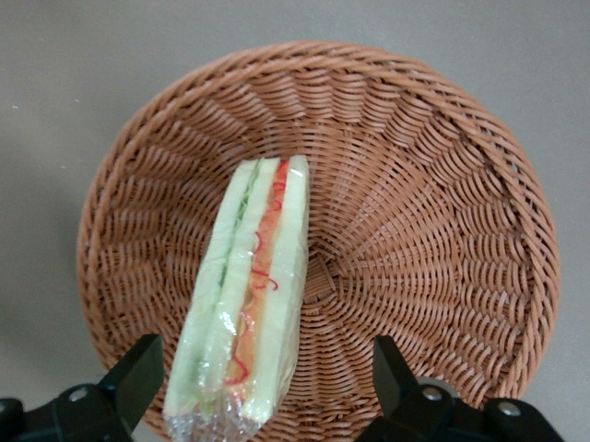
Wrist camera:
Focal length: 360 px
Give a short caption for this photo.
Wrapped sandwich in a wicker basket

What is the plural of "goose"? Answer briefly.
Geese

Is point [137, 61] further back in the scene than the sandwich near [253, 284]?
Yep

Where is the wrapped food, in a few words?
Inside the round woven container

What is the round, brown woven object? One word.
Basket

